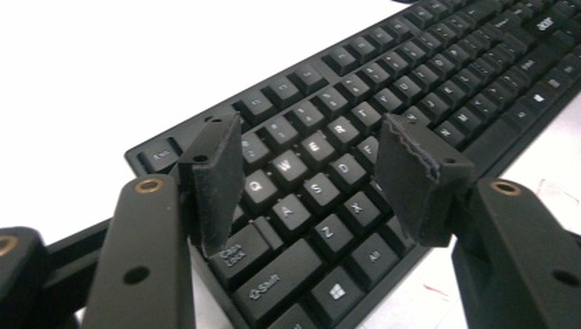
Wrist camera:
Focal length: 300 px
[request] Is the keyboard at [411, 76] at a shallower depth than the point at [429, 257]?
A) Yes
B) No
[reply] B) No
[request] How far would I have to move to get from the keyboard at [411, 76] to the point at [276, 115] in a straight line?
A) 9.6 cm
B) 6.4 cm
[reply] A) 9.6 cm
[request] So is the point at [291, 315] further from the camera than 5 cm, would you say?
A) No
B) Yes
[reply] B) Yes
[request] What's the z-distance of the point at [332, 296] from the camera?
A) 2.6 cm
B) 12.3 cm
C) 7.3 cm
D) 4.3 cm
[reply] B) 12.3 cm
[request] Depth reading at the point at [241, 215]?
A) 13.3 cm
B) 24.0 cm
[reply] A) 13.3 cm
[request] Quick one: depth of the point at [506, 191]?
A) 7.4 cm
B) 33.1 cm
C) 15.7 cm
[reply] A) 7.4 cm
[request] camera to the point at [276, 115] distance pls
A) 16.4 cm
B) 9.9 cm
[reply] A) 16.4 cm
